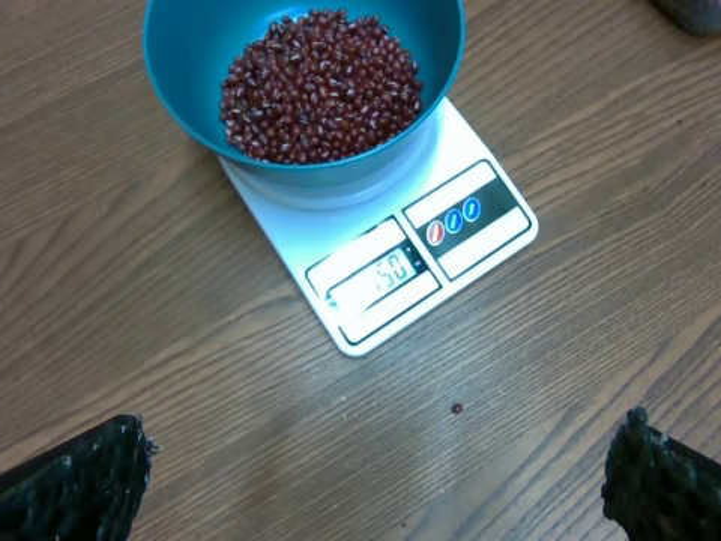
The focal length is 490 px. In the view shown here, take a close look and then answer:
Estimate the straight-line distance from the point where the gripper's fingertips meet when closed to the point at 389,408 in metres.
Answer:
0.212

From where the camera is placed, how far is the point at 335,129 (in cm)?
28.7

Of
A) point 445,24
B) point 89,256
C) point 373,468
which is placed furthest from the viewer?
point 89,256

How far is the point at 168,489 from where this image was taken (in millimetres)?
293

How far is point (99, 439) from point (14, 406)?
28.8cm

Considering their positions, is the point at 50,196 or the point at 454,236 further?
the point at 50,196

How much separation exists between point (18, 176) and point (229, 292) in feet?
0.580

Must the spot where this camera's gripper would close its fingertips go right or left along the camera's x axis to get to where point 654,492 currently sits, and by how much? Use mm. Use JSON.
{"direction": "right", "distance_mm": 47}

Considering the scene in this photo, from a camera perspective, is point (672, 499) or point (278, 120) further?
point (278, 120)

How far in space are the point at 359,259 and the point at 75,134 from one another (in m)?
0.231

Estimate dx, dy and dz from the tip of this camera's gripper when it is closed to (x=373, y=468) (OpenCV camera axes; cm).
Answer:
(0.4, 8.4, 19.6)

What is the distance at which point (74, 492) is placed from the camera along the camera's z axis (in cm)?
7.8

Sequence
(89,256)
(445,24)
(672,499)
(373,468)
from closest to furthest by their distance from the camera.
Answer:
(672,499)
(445,24)
(373,468)
(89,256)

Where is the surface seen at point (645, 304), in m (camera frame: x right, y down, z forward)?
(0.187, 0.022, 0.310)

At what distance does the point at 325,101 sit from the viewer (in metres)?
0.291

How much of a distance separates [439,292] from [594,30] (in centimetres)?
24.8

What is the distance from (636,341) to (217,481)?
0.900 feet

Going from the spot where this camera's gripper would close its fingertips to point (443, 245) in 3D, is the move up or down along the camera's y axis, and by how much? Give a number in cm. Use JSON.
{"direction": "up", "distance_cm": 5.0}

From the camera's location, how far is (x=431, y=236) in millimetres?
309

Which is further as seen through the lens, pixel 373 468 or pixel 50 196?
pixel 50 196

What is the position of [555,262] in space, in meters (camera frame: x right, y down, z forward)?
(0.130, -0.006, 0.320)

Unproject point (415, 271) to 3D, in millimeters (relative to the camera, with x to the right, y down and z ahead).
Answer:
(35, 0, 305)

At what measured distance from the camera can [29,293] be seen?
0.330m

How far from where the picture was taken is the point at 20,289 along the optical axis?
0.331 metres

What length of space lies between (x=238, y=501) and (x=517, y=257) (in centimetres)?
23.1

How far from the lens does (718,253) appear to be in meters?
0.316

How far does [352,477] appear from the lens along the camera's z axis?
0.953 feet
